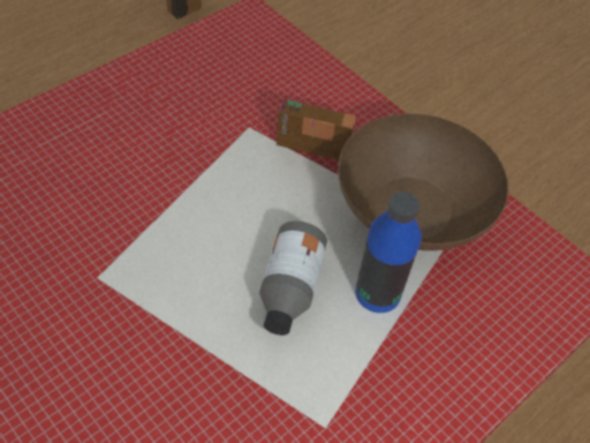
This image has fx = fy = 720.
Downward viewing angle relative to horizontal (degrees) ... 53°
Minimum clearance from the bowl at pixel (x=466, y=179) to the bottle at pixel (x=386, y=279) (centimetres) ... 0.5cm
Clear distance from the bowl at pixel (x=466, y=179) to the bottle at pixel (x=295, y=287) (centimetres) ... 4.2cm
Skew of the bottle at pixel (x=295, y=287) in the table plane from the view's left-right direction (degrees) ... 77°
